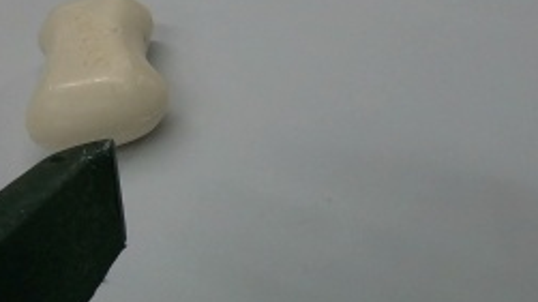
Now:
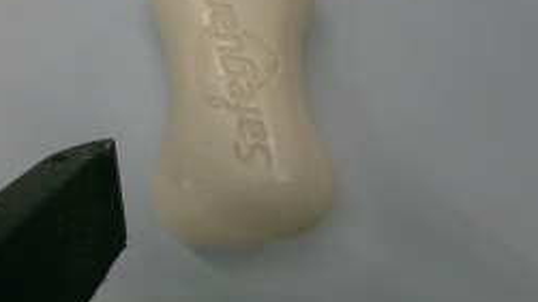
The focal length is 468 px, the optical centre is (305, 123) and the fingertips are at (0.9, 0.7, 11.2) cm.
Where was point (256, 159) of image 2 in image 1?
[98, 64]
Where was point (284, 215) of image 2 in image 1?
[122, 96]
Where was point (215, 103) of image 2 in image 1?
[73, 50]
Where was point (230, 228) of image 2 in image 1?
[80, 113]
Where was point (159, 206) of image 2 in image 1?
[26, 117]
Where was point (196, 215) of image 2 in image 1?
[53, 108]
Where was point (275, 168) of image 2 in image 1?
[111, 66]
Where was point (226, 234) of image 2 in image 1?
[78, 121]
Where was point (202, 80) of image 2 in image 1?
[64, 43]
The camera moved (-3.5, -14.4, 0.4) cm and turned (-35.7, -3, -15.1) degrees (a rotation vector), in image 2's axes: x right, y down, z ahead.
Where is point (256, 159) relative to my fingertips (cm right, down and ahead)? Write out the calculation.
Same point in image 1: (98, 64)
Lens distortion: small
Without the rotation = (98, 64) rotated by (35.7, 3, 15.1) degrees = (130, -382)
Shift in y = -382 - 159 = -541 px
Pixels from centre = -382 - 123 = -505 px
Depth = (focal length · move down - pixels from centre · move ahead) / shift = (468 · (-14.4) - (-505) · 0.4) / (-541) = (-6739.2 - (-202)) / (-541) = -6537.2 / (-541) = 12.1 cm
Right of the camera = (x - centre x) · depth / focal length = (256 - 305) · 12.1 / 468 = -1.3 cm
Down from the camera = (y - centre y) · depth / focal length = (159 - 123) · 12.1 / 468 = 0.9 cm
From the fingertips = (right, down, depth) - fingertips = (-1.3, 0.9, 12.1) - (0.9, 0.7, 11.2) = (-2.2, 0.2, 0.9) cm
Between the fingers? maybe
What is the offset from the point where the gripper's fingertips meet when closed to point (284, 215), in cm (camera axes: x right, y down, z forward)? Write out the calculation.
Same point in image 1: (122, 96)
Lens distortion: small
Without the rotation = (122, 96) rotated by (35.7, 3, 15.1) degrees = (160, -314)
Shift in y = -314 - 215 = -529 px
Pixels from centre = -314 - 123 = -437 px
Depth = (focal length · move down - pixels from centre · move ahead) / shift = (468 · (-14.4) - (-437) · 0.4) / (-529) = (-6739.2 - (-174.8)) / (-529) = -6564.4 / (-529) = 12.4 cm
Right of the camera = (x - centre x) · depth / focal length = (284 - 305) · 12.4 / 468 = -0.6 cm
Down from the camera = (y - centre y) · depth / focal length = (215 - 123) · 12.4 / 468 = 2.4 cm
From the fingertips = (right, down, depth) - fingertips = (-0.6, 2.4, 12.4) - (0.9, 0.7, 11.2) = (-1.5, 1.7, 1.2) cm
Between the fingers? no
